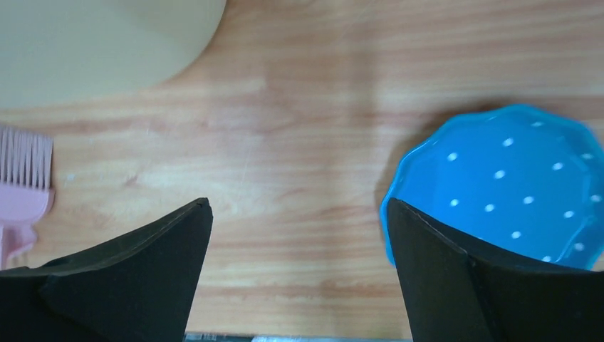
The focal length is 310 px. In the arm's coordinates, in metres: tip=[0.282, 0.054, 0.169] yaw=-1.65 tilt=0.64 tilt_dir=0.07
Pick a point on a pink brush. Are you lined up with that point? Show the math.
Pink brush: at (25, 149)
Where the gripper would land if it went straight down: (312, 150)
Gap right in the image: about -0.322 m
Gap up in the image: about -0.002 m
Image right, in the arm's axes = (cos(yaw), sin(yaw)) = (cos(-1.65), sin(-1.65)) = (-0.079, -0.997)
Image up, in the arm's axes = (-sin(yaw), cos(yaw)) = (0.997, -0.079)
Move = gap right * image right + gap up * image up = -0.322 * (-0.079, -0.997) + (-0.002) * (0.997, -0.079) = (0.023, 0.321) m
New position = tip + move = (0.282, 0.054) + (0.023, 0.321) = (0.305, 0.375) m
Length of the move = sqrt(0.023^2 + 0.321^2) = 0.322 m
Lined up (within 0.02 m)? 0.322 >= 0.02, so no
